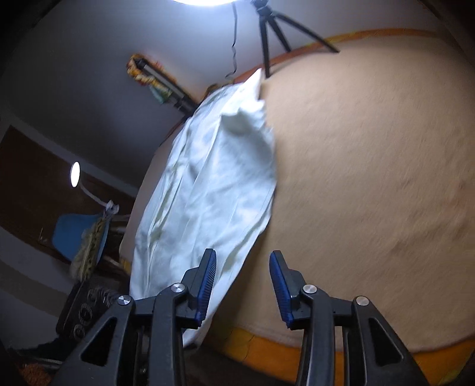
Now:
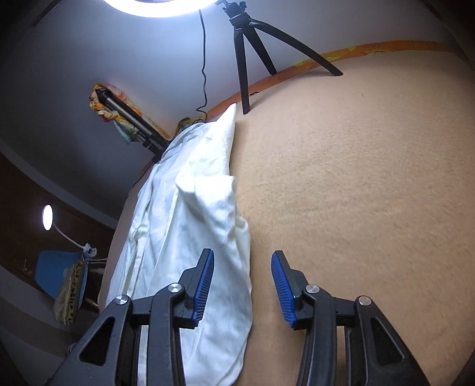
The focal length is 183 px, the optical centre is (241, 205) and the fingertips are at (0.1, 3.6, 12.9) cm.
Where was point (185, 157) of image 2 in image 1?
[218, 110]
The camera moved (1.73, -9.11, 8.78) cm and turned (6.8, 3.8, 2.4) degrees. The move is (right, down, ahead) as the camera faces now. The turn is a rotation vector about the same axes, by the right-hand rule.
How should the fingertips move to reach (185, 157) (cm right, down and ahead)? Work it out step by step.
Match in image 1: (218, 110)
Lens distortion: too large to triangulate
Depth by eye ≈ 33.2 cm
Right of the camera ≈ -10.8 cm
Down from the camera ≈ -9.2 cm
From the fingertips = (right, down, depth) - fingertips = (-10.8, -9.2, 33.2) - (0.1, 3.6, 12.9) = (-10.9, -12.8, 20.3) cm
Between the fingers? no
